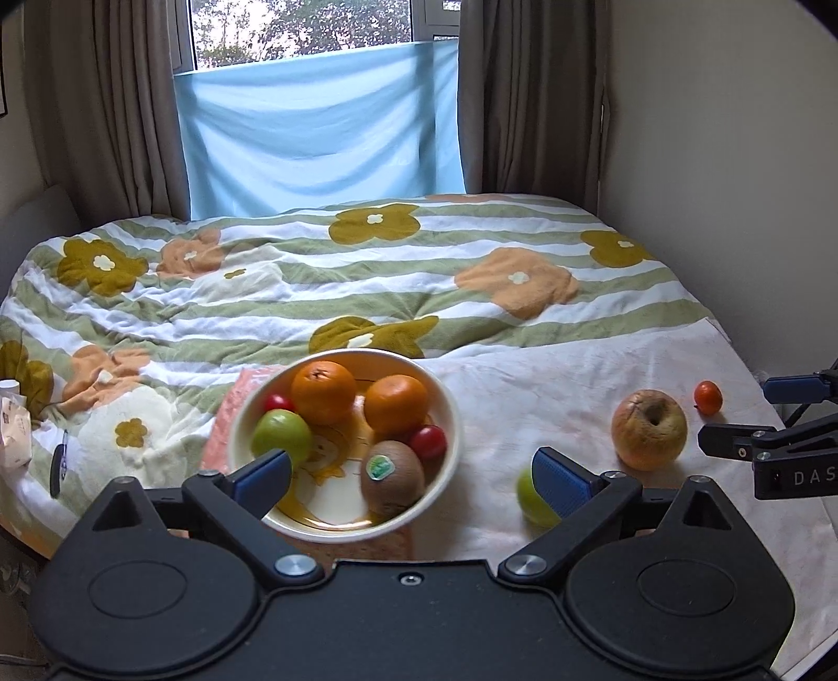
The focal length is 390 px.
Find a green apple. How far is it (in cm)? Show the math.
Position in the image: (280, 437)
Edges: (255, 427), (313, 450)
Apparent span = √((313 - 255)² + (450 - 427)²) = 62 px
Physical span ≈ 5.1 cm
Depth = focal length · physical span / apparent span = 390 · 5.1 / 62 = 32.1 cm
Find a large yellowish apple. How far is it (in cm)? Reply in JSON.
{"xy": [649, 429], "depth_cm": 27.7}
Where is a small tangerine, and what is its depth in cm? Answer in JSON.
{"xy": [708, 396], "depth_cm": 33.2}
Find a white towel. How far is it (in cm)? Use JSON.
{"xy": [524, 387], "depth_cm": 38.5}
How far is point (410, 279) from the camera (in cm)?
88.6
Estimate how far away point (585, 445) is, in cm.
33.1
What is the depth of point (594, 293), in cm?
83.3
